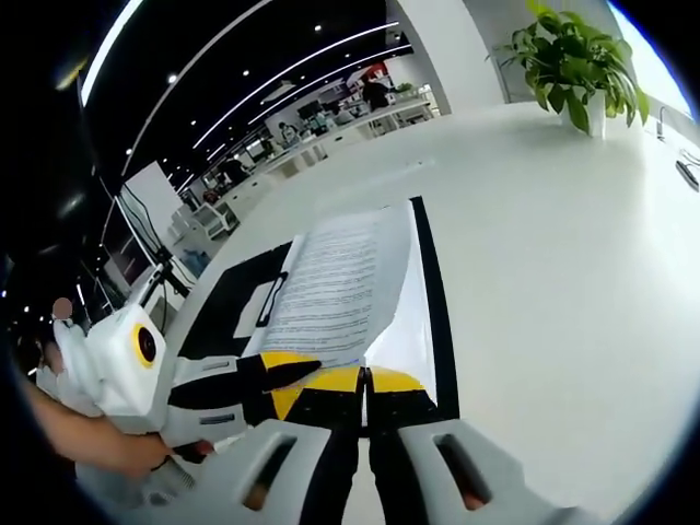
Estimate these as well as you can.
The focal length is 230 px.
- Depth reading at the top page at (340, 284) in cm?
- 25.5 cm
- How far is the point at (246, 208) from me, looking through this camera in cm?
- 254.9 cm
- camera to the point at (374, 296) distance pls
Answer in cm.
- 21.8 cm
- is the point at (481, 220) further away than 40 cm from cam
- no
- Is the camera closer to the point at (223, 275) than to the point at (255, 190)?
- yes
